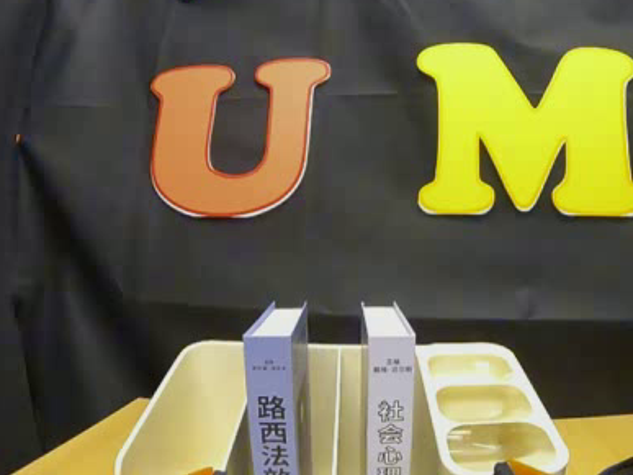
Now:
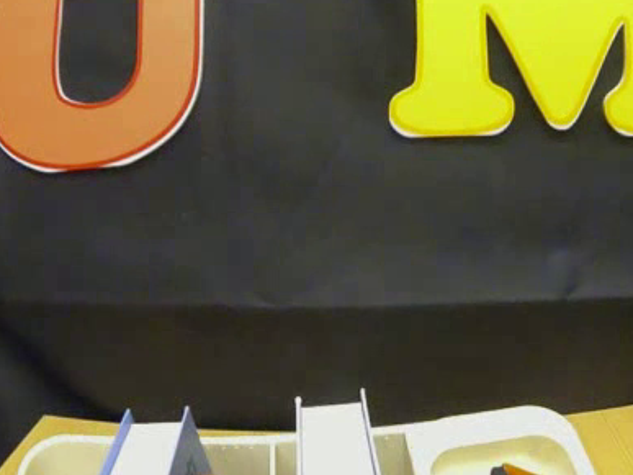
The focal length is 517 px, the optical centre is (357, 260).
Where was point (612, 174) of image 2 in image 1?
[560, 238]
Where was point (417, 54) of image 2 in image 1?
[437, 162]
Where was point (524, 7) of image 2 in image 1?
[502, 133]
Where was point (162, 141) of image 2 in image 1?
[276, 205]
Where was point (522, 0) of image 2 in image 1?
[501, 129]
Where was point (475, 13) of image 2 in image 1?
[472, 137]
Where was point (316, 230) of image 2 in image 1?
[367, 266]
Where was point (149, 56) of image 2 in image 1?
[273, 150]
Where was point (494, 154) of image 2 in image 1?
[483, 224]
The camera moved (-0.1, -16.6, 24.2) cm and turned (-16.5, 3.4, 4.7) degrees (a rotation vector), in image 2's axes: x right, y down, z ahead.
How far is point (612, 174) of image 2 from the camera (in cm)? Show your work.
Match in image 1: (560, 238)
Lens distortion: too large to triangulate
Depth ≈ 42.3 cm
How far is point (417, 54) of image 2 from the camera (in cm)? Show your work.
Match in image 1: (437, 162)
Lens distortion: too large to triangulate
Depth ≈ 40.6 cm
